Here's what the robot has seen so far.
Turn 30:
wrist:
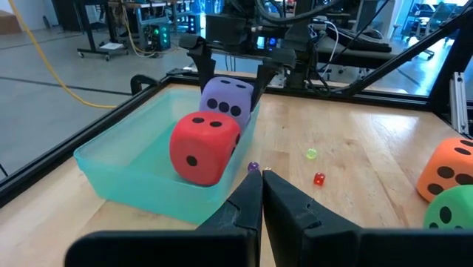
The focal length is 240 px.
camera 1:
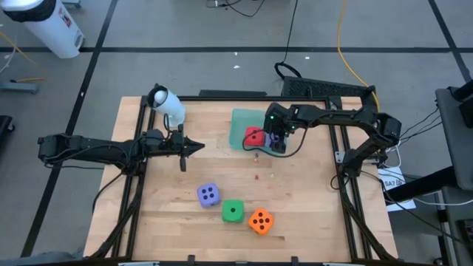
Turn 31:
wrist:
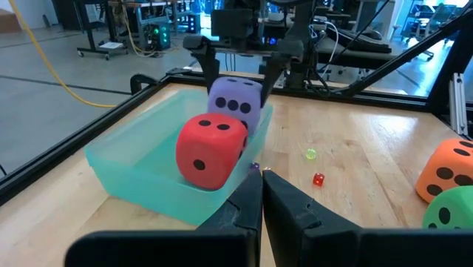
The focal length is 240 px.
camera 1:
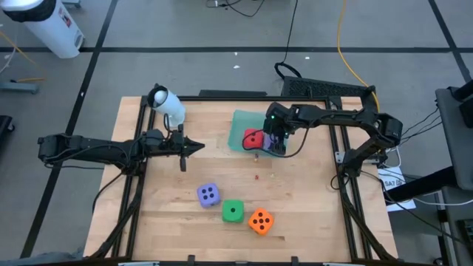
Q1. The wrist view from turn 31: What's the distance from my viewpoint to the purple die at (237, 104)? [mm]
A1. Its depth is about 351 mm.

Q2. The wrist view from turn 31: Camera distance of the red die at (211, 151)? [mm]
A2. The depth is 298 mm.

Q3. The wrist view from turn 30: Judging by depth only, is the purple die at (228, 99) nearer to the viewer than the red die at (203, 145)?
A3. No.

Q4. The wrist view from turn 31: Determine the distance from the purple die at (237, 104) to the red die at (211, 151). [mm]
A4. About 88 mm apart.

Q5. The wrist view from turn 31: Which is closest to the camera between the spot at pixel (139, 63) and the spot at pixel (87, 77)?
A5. It's the spot at pixel (87, 77).

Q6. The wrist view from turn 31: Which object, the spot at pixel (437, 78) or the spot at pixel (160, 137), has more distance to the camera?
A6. The farther one is the spot at pixel (437, 78).

